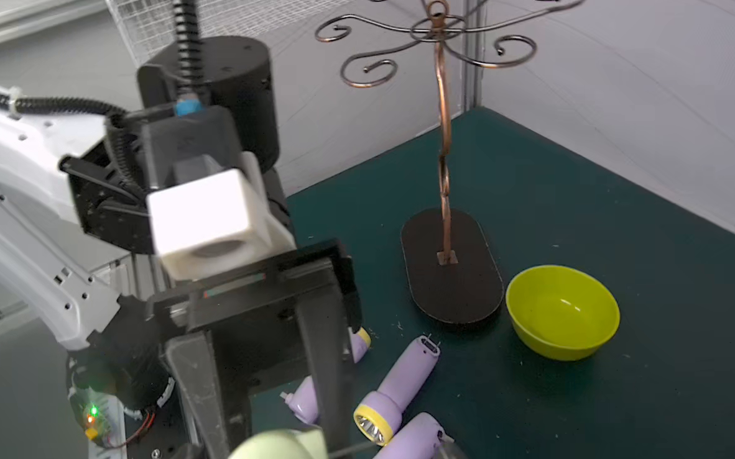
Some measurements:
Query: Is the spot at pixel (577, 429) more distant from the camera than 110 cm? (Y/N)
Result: N
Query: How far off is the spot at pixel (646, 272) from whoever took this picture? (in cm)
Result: 60.8 cm
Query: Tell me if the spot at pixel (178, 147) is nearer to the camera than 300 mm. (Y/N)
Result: Y
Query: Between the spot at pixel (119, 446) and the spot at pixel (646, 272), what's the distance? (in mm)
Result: 700 mm
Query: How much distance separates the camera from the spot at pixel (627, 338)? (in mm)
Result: 540 mm
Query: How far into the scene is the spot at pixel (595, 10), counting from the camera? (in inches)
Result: 27.4 in
